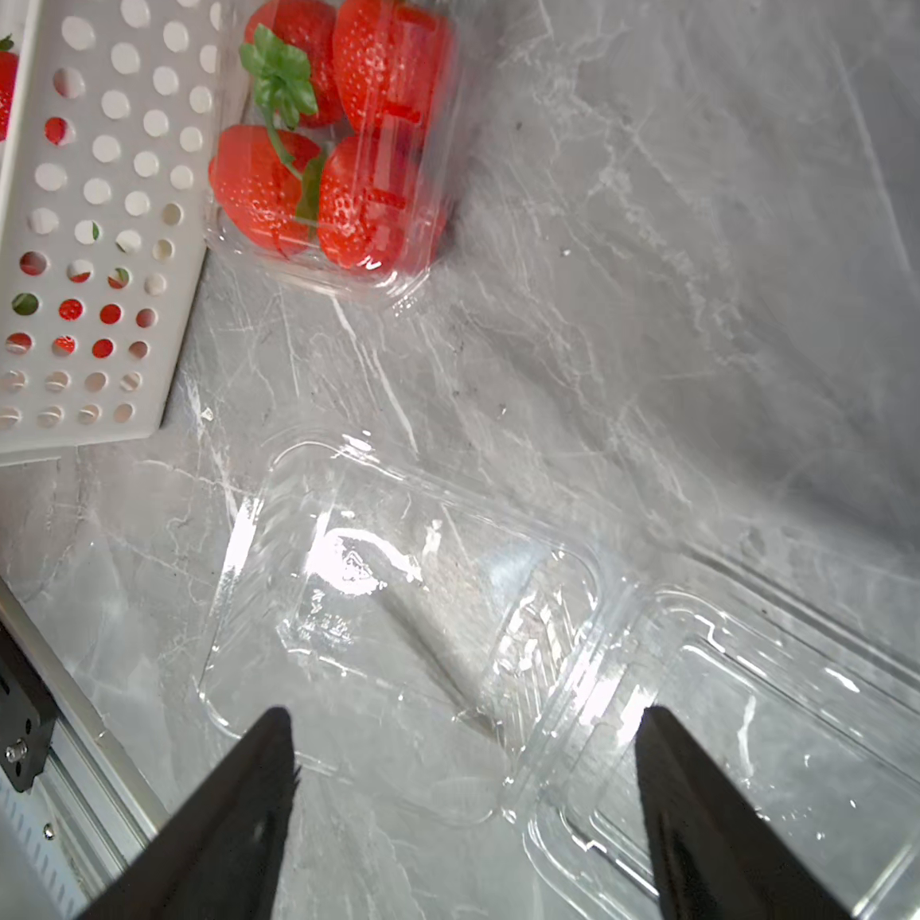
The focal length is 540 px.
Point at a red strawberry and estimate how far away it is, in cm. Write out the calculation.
Position in the image: (394, 42)
Edges: (332, 50), (445, 79)
Apparent span = sqrt((445 - 332)^2 + (79 - 50)^2) = 117 px
Physical span ≈ 3.6 cm
Depth = focal length * physical span / apparent span = 540 * 3.6 / 117 = 16.6 cm
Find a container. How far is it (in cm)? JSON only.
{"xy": [330, 205], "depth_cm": 16.5}
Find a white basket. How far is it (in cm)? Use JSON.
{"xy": [112, 36], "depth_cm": 18.1}
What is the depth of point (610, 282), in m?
0.16
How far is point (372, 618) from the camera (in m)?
0.21
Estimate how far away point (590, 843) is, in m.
0.18
